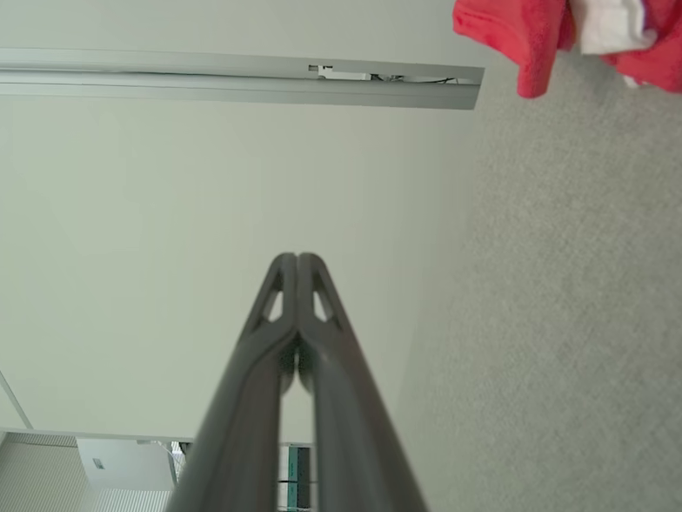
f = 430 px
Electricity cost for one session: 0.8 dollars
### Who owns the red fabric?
The photo gives no way to tell who owns it.

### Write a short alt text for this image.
A closed grey gripper in front of pale panels and a grey surface, with red and white cloth at the corner.

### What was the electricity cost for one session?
The electricity cost for one session was 0.8 dollars.

### Give me the range from the camera to the surface at (x=1, y=462). Give it in centimeters.
296.4

### Please tell me whether the surface at (x=505, y=491) or the surface at (x=36, y=117) is farther from the camera.
surface at (x=36, y=117)

### Let me know the depth of the point at (x=531, y=13). Give it in centimeters.
16.6

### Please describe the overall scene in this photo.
The view is turned on its side and shows a speckled grey surface next to large pale panels. A grey two-fingered gripper points in from the bottom edge with its tips together. Some red and white fabric lies in the top right corner.

